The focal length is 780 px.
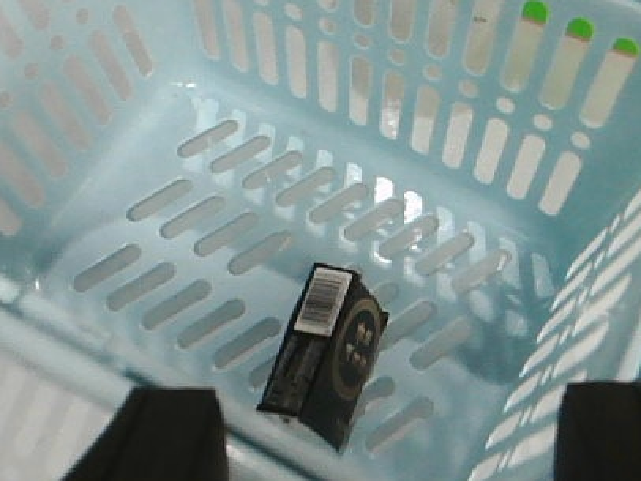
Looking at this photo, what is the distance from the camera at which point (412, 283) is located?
41.0 cm

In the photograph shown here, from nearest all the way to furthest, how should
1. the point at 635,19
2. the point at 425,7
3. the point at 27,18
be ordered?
1. the point at 635,19
2. the point at 425,7
3. the point at 27,18

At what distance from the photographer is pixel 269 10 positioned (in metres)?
0.391

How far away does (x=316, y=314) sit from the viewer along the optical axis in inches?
13.57

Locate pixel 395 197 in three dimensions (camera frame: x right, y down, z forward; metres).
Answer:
(0.042, -0.024, 0.432)

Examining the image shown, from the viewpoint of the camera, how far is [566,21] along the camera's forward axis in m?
0.295

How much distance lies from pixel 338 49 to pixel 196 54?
10.6 centimetres

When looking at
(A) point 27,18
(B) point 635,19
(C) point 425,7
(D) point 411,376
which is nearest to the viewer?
(B) point 635,19

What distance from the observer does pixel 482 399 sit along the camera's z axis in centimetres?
38.1

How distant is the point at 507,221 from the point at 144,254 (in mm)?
197

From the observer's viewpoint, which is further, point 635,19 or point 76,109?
point 76,109

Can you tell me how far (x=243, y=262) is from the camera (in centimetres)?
42.0

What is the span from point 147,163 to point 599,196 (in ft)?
0.810

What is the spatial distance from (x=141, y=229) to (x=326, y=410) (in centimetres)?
15.7

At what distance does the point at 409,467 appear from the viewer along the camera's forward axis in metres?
0.369

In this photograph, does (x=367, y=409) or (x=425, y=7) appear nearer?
(x=425, y=7)

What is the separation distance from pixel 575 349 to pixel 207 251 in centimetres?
21.6

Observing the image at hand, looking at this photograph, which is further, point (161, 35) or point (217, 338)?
point (161, 35)

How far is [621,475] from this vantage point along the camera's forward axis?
9.2cm

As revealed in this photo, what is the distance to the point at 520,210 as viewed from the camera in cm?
40.9

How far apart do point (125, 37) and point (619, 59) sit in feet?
0.816

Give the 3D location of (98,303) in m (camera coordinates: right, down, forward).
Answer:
(-0.114, 0.033, 0.414)

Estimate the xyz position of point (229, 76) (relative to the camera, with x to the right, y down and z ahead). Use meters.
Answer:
(-0.053, -0.096, 0.457)
